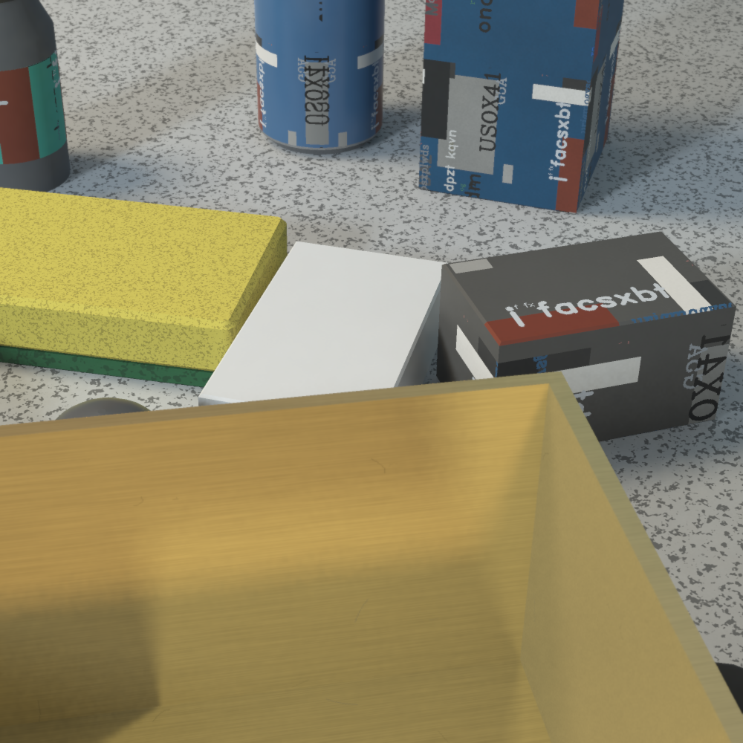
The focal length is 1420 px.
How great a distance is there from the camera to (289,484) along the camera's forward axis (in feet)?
1.010

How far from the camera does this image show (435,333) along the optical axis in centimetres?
46.5

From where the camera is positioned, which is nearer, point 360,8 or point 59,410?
point 59,410

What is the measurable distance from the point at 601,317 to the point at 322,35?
0.208 metres

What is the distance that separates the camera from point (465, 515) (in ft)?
1.058

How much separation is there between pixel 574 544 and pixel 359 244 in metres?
0.251

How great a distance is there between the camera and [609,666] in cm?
28.2

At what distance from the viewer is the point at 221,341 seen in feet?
1.443

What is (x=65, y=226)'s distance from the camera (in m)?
0.486

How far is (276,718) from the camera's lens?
0.336m

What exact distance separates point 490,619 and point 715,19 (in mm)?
479

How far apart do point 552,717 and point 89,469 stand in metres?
0.121

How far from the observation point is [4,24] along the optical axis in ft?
1.711

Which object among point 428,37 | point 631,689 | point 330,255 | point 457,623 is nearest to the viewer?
point 631,689

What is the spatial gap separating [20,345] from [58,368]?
0.046ft

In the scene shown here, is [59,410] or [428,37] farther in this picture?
[428,37]

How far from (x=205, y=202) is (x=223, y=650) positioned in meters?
0.262

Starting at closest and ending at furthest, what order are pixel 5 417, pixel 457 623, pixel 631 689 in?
pixel 631 689, pixel 457 623, pixel 5 417

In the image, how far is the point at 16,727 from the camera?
332 mm

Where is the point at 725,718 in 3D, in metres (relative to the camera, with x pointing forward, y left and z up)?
(0.228, -0.057, -0.056)

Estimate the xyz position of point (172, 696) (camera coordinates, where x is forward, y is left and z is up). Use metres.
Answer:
(0.337, 0.047, -0.077)

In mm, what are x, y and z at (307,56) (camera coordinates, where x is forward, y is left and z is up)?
(564, 25, 125)
